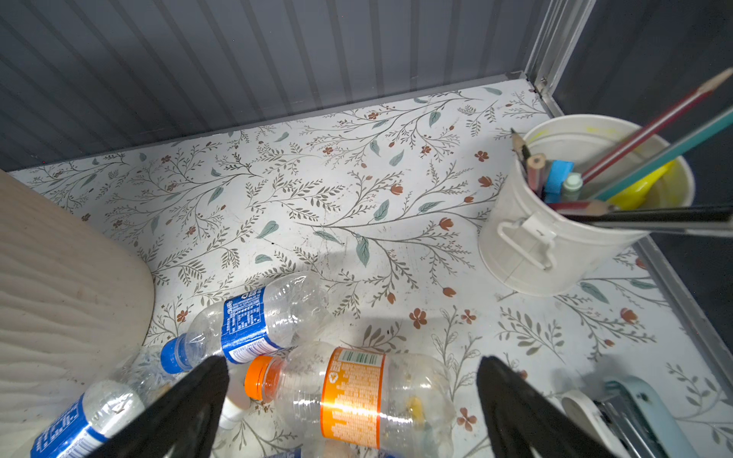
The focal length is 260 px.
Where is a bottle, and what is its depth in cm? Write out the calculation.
Pixel: (271, 318)
Edge pixels: (161, 359), (326, 297)
Apparent size = sqrt((326 - 161)**2 + (359 - 297)**2) = 176 px
Actual size ~ 15.5 cm
Depth = focal length * actual size / apparent size = 260 * 15.5 / 176 = 22.9 cm
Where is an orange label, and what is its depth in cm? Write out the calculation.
Pixel: (352, 385)
Edge pixels: (322, 395), (380, 399)
Apparent size = sqrt((380 - 322)**2 + (399 - 395)**2) = 58 px
Actual size ~ 4.0 cm
Depth = focal length * actual size / apparent size = 260 * 4.0 / 58 = 17.9 cm
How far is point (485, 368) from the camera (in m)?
0.090
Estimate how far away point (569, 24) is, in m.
0.351
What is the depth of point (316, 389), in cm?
18.3
